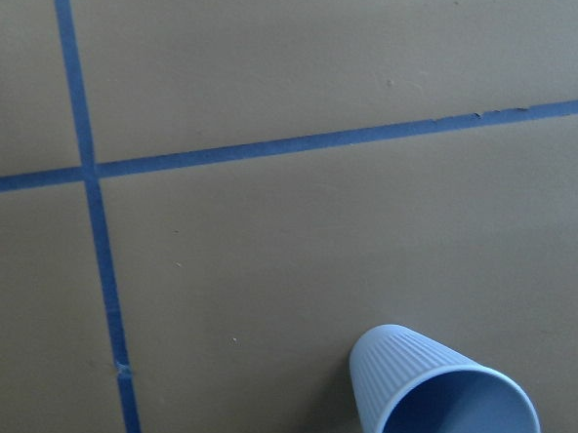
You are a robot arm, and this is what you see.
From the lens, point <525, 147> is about 325 millimeters away.
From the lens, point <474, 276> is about 326 millimeters away.
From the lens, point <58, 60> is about 293 millimeters away.
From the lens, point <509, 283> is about 328 millimeters away.
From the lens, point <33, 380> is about 300 millimeters away.
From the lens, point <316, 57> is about 308 millimeters away.
